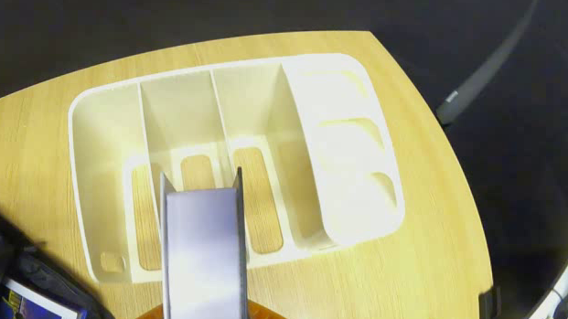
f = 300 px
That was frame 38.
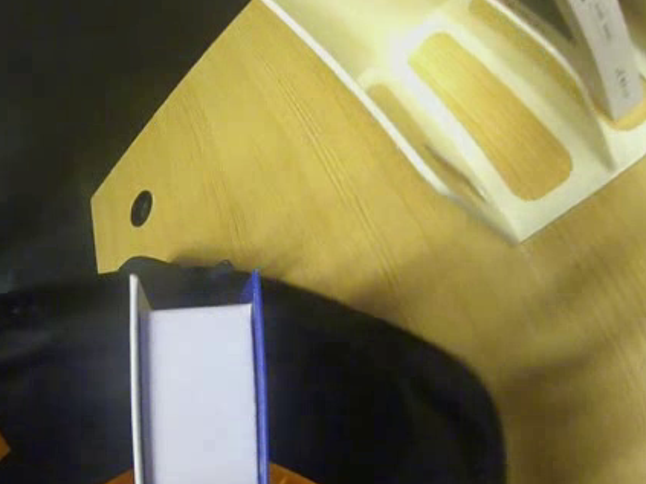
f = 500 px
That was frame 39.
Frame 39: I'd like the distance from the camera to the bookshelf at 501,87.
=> The bookshelf at 501,87 is at a depth of 33.7 centimetres.
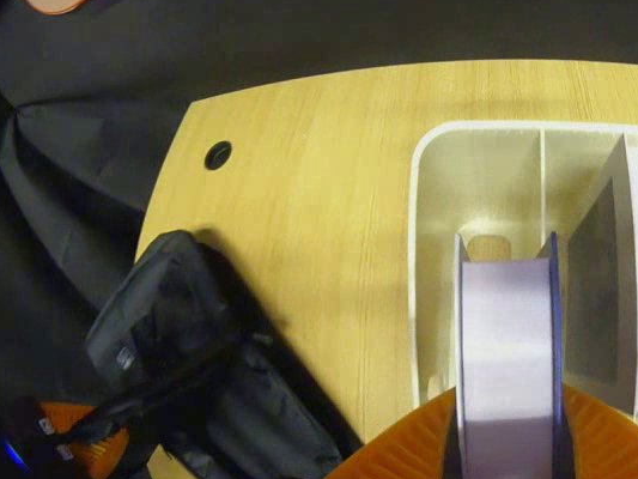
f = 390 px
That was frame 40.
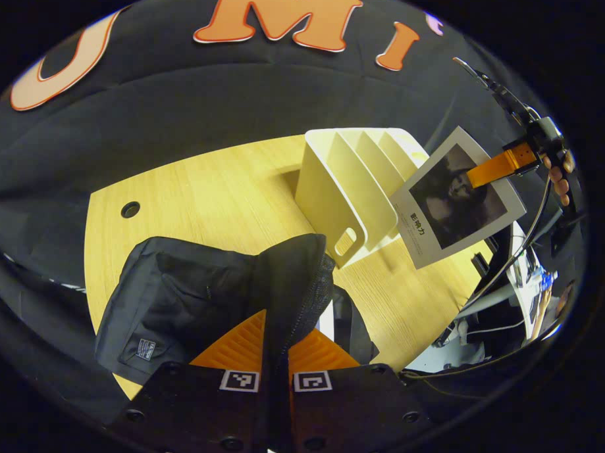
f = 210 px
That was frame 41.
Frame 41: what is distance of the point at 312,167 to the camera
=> The point at 312,167 is at a depth of 38.3 centimetres.
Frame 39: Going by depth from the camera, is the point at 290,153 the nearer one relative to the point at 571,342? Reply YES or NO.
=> NO
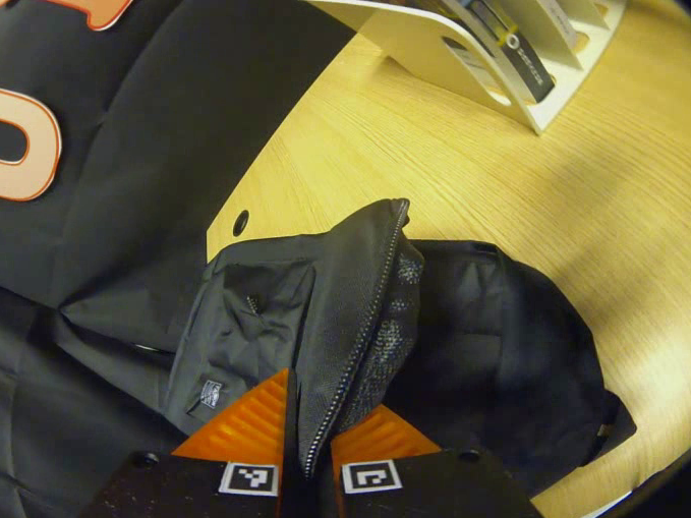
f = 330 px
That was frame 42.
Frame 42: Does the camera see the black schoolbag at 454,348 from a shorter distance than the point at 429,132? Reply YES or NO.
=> YES
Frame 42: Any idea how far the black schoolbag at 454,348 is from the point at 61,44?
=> The real-world distance between the black schoolbag at 454,348 and the point at 61,44 is approximately 69.1 centimetres.
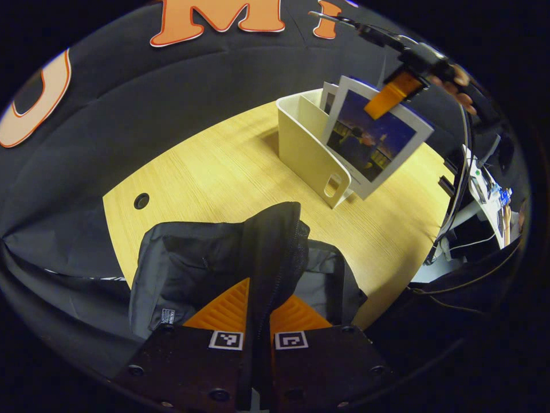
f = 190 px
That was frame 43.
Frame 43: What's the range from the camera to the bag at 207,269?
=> The camera sees the bag at 207,269 at a depth of 29.9 centimetres.
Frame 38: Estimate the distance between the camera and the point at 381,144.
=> The distance between the lens and the point at 381,144 is 31.3 centimetres.
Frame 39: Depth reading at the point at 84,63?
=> From the lens, the point at 84,63 is about 52.5 centimetres away.
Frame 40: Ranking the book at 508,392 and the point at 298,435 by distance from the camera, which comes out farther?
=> Of the book at 508,392 and the point at 298,435, the camera is farther from the point at 298,435.
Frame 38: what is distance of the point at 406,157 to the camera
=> The distance from the camera to the point at 406,157 is 49.4 centimetres.
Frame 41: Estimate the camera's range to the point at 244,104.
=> From the lens, the point at 244,104 is about 43.7 centimetres away.
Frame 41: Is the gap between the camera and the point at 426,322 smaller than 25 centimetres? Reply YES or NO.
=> NO
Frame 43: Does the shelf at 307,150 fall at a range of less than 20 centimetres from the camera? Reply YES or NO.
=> NO
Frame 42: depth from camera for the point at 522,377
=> The z-distance from the camera to the point at 522,377 is 15.1 centimetres.
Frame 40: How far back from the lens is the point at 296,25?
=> The point at 296,25 appears at a camera distance of 42.0 centimetres.
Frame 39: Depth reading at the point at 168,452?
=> The distance between the camera and the point at 168,452 comes out to 11.2 centimetres.
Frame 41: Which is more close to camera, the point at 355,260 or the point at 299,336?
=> Of the point at 355,260 and the point at 299,336, nearest the camera position is the point at 299,336.
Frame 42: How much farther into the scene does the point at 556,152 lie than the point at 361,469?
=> Along the depth axis, the point at 556,152 lies beyond the point at 361,469 by 14.0 centimetres.
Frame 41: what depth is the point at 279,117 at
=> The picture puts the point at 279,117 at a depth of 53.4 centimetres.
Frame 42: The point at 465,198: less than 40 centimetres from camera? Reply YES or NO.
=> YES
